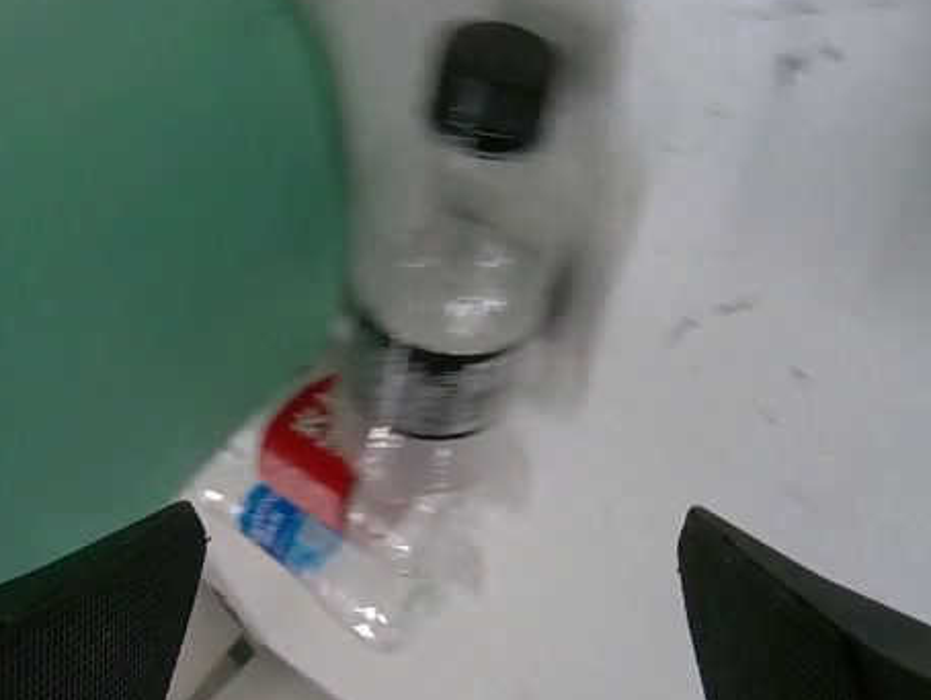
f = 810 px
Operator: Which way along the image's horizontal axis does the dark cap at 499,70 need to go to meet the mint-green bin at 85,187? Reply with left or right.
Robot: Left
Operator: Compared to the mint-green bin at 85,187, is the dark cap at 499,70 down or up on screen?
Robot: Up
